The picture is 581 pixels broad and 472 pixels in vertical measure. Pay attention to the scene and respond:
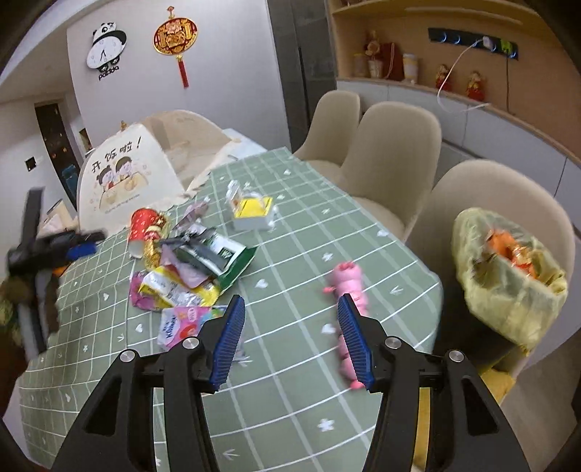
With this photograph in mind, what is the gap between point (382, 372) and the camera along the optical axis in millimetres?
63

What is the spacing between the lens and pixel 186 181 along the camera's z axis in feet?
1.839

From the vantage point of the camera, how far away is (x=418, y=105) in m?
0.695

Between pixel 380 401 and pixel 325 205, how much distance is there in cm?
32.6

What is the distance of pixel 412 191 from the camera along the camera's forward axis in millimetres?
725

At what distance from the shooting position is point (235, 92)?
1.581 meters

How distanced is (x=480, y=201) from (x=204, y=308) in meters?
0.474

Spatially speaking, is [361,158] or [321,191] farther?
[361,158]

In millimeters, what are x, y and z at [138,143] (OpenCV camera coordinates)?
(-413, -275, 460)

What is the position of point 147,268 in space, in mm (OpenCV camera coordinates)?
(-238, 39, 318)

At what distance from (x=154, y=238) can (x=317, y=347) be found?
0.315 m

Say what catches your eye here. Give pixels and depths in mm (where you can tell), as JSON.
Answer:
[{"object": "pink wrapper", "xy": [349, 287], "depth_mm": 242}, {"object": "green checked tabletop", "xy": [291, 399], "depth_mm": 183}, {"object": "yellow bag", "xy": [508, 287]}]

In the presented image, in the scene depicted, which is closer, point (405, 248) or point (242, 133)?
point (405, 248)

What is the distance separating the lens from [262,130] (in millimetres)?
1911

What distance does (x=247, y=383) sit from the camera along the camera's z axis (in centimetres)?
19.8

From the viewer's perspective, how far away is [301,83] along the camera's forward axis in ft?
4.527

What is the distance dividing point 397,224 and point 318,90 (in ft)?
3.650

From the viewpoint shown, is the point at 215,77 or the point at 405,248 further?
the point at 215,77
